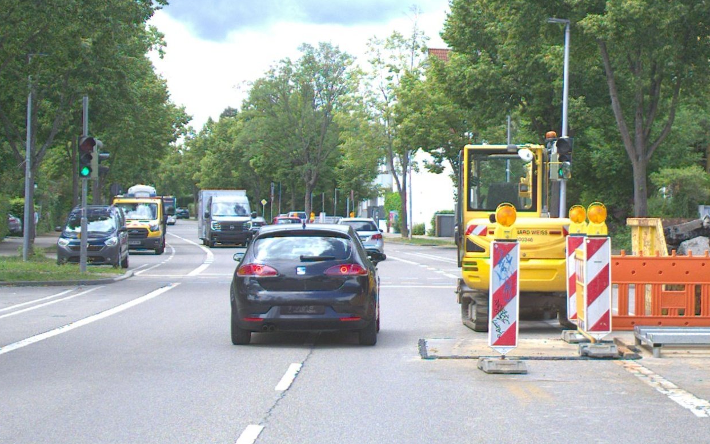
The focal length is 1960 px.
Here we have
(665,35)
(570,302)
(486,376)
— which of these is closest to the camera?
(486,376)

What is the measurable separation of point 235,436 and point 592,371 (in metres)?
6.86

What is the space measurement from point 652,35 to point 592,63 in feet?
18.7

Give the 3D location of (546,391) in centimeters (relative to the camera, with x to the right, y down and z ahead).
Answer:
(170, 150, 1744)

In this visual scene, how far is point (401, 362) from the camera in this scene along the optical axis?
20.7 m

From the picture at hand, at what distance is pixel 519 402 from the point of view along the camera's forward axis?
16.4 meters

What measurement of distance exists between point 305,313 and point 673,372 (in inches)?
180

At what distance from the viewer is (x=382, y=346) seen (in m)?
22.6

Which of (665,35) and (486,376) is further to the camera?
(665,35)

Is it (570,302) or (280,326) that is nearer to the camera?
(280,326)

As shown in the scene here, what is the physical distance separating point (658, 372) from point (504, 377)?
72.5 inches

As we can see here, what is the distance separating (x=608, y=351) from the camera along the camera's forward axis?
2100cm

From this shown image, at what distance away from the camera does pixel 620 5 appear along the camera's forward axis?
49.1 m

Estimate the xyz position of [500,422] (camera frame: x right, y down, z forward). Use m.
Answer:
(1.10, 1.51, 14.84)

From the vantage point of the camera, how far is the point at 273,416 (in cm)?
1507

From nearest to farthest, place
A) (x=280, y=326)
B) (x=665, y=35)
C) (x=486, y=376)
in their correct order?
(x=486, y=376)
(x=280, y=326)
(x=665, y=35)

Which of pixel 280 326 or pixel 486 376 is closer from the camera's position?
pixel 486 376

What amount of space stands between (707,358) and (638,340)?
215 cm

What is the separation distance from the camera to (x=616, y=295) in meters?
21.2

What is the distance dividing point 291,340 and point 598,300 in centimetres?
385

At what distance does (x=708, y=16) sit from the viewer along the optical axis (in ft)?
160

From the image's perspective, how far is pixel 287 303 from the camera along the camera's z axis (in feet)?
72.5

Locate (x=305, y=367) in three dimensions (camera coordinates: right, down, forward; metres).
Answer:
(-0.50, 1.48, 19.98)
